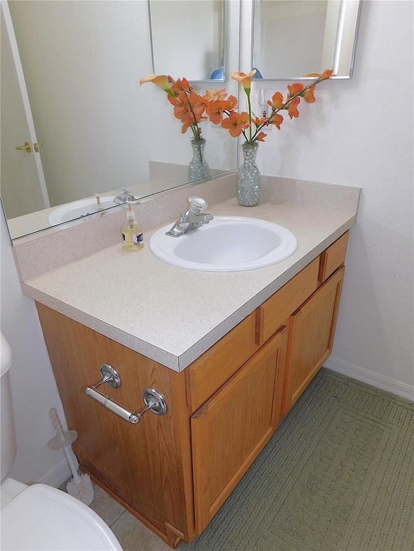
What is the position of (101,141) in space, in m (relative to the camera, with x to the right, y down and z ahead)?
(-0.33, -0.42, 1.21)

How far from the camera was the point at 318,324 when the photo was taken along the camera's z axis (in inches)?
60.9

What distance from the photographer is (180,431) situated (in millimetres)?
891

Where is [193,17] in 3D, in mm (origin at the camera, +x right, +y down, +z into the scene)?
(-51, -999, 1476)

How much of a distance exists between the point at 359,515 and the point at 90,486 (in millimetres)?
931

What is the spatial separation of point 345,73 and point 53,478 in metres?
1.80

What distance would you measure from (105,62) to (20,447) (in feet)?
4.05

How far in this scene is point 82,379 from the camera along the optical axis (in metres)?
1.11

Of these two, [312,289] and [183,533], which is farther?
[312,289]

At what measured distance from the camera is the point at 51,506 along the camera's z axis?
88 centimetres

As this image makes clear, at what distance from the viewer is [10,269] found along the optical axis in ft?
3.37

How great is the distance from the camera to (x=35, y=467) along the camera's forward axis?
130 cm

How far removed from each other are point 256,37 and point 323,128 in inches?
18.0

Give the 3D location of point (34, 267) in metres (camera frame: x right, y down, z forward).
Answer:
(-0.48, -0.02, 1.07)

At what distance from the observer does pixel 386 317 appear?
65.9 inches

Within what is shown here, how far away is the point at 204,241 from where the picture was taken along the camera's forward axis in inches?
55.7

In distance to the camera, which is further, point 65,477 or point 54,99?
point 65,477

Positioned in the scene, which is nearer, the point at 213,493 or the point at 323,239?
the point at 213,493

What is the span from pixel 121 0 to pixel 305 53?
0.68 meters

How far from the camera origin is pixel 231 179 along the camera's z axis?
175cm

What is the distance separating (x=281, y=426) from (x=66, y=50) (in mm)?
1559
